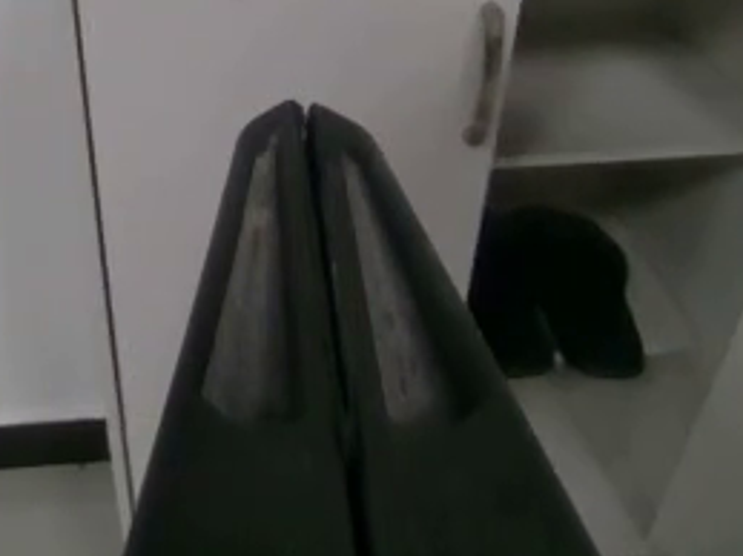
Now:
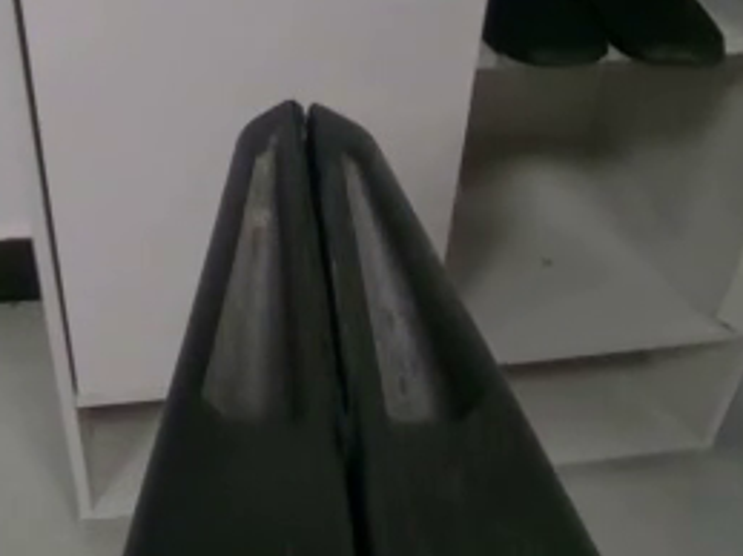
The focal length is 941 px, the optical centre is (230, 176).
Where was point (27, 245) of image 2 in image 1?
[100, 421]
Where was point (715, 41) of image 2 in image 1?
[638, 358]
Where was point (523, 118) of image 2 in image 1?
hidden
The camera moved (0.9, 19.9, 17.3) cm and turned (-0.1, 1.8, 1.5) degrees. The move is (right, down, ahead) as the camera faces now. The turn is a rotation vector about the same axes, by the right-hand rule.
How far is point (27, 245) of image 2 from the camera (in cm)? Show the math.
Match in image 1: (100, 421)
Lens distortion: small
Without the rotation = (100, 421) rotated by (0.1, -1.8, -1.5) degrees = (76, 424)
Parallax in y = 424 - 245 = 179 px
Pixels from centre = 424 - 176 = 248 px
Depth = (focal length * move down - pixels from centre * move ahead) / parallax = (941 * 19.9 - 248 * 17.3) / 179 = (18725.9 - 4290.4) / 179 = 14435.5 / 179 = 80.6 cm
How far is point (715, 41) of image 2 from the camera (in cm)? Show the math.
Match in image 1: (638, 358)
Lens distortion: small
Without the rotation = (638, 358) rotated by (0.1, -1.8, -1.5) degrees = (608, 344)
Parallax in y = 344 - 41 = 303 px
Pixels from centre = 344 - 176 = 168 px
Depth = (focal length * move down - pixels from centre * move ahead) / parallax = (941 * 19.9 - 168 * 17.3) / 303 = (18725.9 - 2906.4) / 303 = 15819.5 / 303 = 52.2 cm
